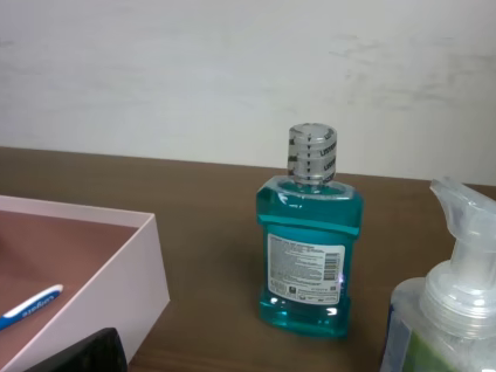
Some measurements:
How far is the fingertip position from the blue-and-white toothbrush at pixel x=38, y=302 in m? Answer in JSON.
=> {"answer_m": 0.336}
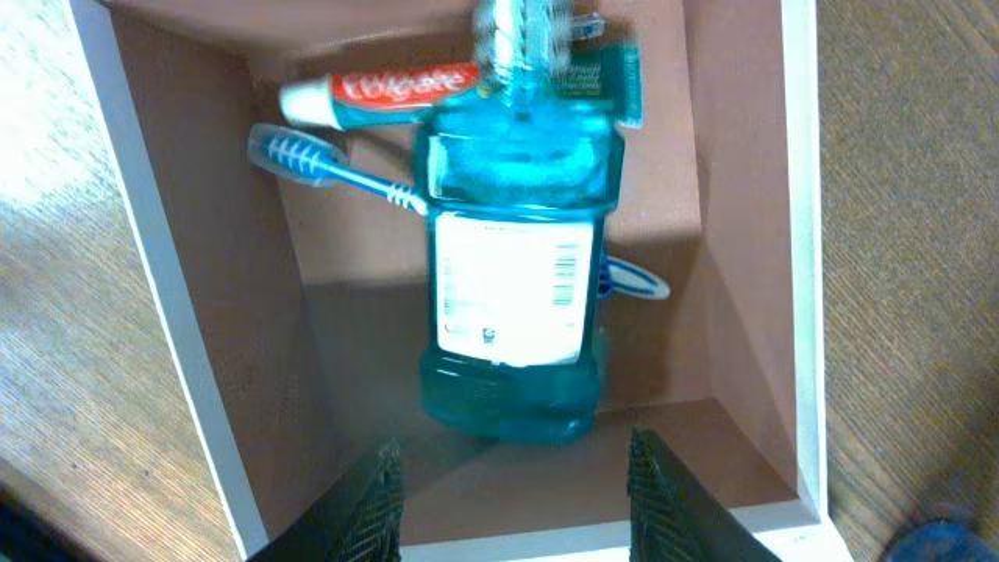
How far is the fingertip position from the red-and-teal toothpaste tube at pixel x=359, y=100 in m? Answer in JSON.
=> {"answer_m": 0.152}
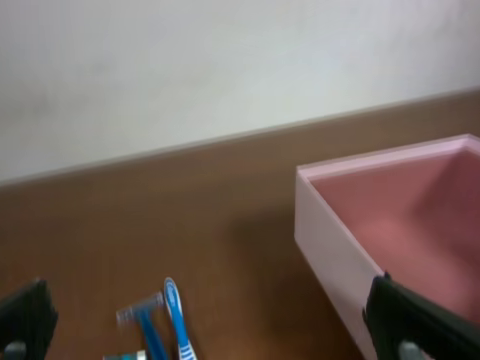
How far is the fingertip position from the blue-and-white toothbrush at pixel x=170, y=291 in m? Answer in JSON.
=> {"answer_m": 0.240}
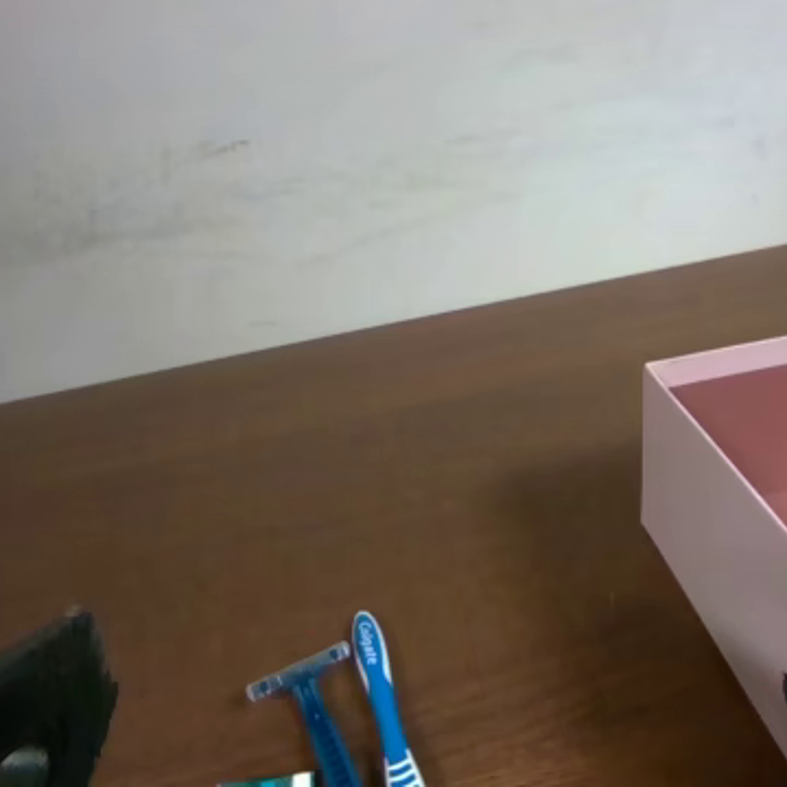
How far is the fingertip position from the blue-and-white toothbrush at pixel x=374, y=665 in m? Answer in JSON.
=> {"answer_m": 0.219}
